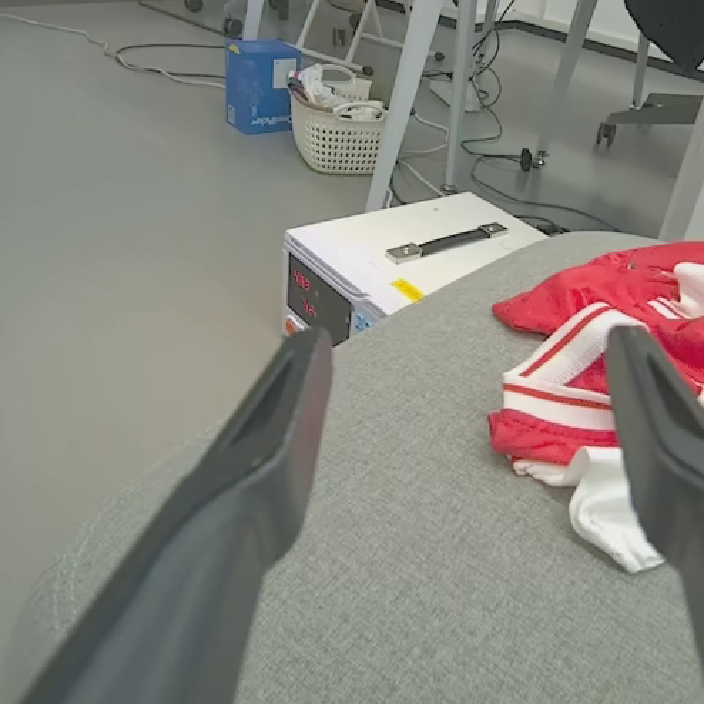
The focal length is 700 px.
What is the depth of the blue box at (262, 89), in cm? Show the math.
True span ≈ 20.2 cm
Opposite edges: (262, 40), (262, 131)
Apparent span = 131 − 40 = 91 px
Distance = focal length × true span / apparent span = 700 × 20.2 / 91 = 155.4 cm
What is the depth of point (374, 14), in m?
2.948
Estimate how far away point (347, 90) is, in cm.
161.3
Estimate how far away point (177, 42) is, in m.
2.348
